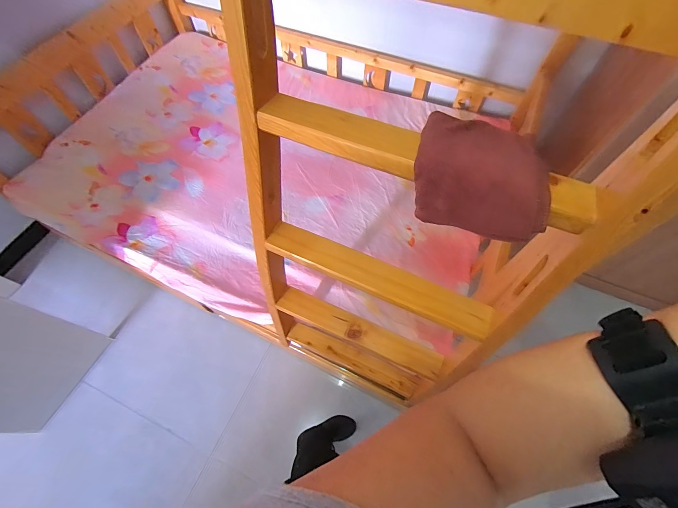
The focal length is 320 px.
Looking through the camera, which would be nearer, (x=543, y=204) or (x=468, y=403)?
(x=468, y=403)

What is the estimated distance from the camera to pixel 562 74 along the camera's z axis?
1227 mm

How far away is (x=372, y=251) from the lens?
1.21 m

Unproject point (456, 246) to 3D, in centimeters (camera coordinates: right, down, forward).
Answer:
(45.4, -3.1, 123.3)

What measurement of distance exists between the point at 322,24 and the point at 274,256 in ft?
4.51

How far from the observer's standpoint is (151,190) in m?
1.40

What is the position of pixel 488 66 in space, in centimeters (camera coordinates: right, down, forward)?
(72.1, -90.0, 153.6)

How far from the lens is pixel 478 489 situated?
0.19m

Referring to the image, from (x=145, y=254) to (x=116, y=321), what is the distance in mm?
465

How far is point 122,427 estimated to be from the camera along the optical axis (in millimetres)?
1448

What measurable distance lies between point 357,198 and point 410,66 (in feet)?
2.39

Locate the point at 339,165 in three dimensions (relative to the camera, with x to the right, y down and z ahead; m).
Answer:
(0.003, -0.401, 1.451)

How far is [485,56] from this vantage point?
4.967 feet

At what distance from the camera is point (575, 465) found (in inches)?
7.32

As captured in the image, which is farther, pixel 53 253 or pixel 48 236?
pixel 48 236

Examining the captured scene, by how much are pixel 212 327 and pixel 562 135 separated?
1.73m

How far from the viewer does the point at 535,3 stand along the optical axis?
28.4 centimetres

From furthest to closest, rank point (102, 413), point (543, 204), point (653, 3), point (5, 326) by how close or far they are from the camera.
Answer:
point (102, 413)
point (5, 326)
point (543, 204)
point (653, 3)

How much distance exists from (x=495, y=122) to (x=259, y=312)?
1.45 meters

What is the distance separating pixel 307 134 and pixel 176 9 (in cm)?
198.6

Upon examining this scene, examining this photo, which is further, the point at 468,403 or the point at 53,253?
the point at 53,253

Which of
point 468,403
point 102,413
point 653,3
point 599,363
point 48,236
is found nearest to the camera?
point 599,363

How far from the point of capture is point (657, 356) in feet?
0.53
